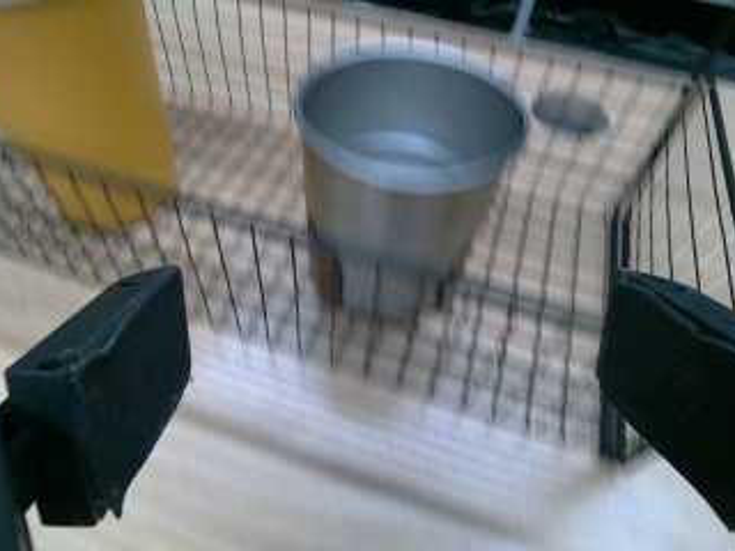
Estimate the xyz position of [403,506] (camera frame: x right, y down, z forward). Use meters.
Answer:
(0.012, 0.079, 0.172)

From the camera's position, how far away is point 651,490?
7.10 inches

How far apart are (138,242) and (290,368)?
101 mm

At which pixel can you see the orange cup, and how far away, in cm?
(60,104), 18.0 cm

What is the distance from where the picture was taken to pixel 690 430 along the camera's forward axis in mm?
72

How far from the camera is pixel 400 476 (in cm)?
17.8

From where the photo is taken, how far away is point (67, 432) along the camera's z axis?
0.193ft

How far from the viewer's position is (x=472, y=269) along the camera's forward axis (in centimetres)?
23.7

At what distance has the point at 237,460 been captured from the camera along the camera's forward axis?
0.177 meters

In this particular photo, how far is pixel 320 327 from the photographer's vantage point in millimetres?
212

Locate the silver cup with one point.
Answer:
(405,173)

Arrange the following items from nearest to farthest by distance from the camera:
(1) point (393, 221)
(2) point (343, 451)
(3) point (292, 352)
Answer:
(1) point (393, 221), (2) point (343, 451), (3) point (292, 352)

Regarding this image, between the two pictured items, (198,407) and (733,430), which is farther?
(198,407)

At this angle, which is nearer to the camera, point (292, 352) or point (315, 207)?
point (315, 207)

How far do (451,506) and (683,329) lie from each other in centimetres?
12.5

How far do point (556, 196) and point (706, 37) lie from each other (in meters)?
1.943

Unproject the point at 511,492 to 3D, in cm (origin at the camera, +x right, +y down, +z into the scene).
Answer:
(5.0, 7.6, 17.7)

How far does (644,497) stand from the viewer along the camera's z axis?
0.179 m

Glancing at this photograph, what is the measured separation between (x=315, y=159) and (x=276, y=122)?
0.524ft
